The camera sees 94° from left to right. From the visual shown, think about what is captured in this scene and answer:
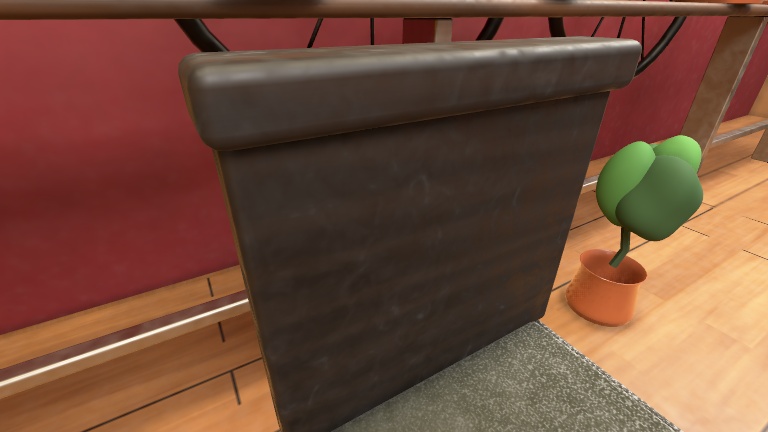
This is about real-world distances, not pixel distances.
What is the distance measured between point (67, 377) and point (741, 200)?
3.31m

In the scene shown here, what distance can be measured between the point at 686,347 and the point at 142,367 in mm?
1764

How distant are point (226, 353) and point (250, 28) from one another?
3.585ft

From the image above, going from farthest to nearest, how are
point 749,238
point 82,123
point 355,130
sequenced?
point 749,238 > point 82,123 > point 355,130

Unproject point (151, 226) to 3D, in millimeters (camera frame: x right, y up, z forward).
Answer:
(-864, -39, 1342)

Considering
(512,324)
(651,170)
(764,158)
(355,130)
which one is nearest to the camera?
(355,130)

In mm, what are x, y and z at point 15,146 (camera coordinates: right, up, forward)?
(-1082, 204, 1060)

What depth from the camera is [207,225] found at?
1.45 metres

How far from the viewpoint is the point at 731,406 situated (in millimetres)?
1020

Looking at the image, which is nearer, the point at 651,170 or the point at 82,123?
the point at 651,170

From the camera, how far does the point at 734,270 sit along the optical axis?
1.56 metres

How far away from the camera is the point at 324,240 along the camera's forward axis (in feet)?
1.14

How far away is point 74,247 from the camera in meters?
1.25

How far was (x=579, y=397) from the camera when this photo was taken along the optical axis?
0.52 meters

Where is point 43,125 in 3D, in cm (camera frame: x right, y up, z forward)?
(-101.1, 26.9, 107.1)

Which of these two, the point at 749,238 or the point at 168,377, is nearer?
the point at 168,377

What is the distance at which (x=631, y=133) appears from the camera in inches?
112.07

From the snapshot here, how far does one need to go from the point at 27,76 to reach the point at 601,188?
1.72 metres

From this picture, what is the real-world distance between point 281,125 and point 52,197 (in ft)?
4.37

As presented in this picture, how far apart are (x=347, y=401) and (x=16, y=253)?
4.400 feet

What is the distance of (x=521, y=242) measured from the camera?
0.53 m

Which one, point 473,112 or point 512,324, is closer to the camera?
point 473,112

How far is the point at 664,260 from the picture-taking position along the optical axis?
1.62 metres
